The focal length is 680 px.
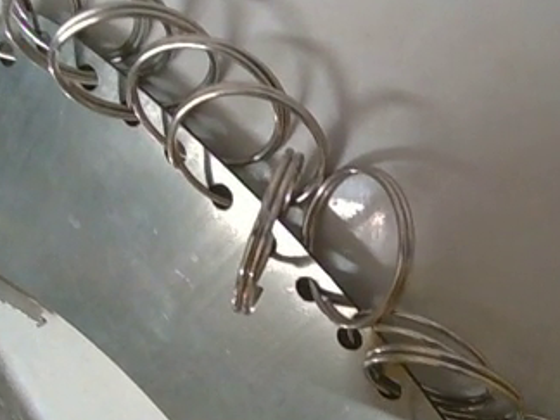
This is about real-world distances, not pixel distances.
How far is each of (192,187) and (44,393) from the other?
0.246 feet

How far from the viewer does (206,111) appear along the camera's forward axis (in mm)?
106

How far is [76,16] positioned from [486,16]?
0.062 metres

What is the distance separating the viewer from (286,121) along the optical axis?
3.92 inches

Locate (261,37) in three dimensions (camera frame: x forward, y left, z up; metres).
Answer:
(0.098, 0.002, 0.025)

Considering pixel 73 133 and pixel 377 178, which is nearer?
pixel 377 178

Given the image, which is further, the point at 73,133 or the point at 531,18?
the point at 73,133

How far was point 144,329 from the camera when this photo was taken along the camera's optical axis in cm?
12.8

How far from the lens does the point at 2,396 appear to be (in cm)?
16.5

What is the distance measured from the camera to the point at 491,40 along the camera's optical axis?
0.264 ft

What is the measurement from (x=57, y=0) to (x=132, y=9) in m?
0.016

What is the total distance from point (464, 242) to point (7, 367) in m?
0.114

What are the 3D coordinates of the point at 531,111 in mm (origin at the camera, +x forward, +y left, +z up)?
(81, -31, 12)

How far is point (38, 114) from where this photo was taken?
0.123 metres

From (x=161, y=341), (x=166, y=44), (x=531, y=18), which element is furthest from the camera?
(x=161, y=341)

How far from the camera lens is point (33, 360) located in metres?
0.154

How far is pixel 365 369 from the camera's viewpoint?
104 mm
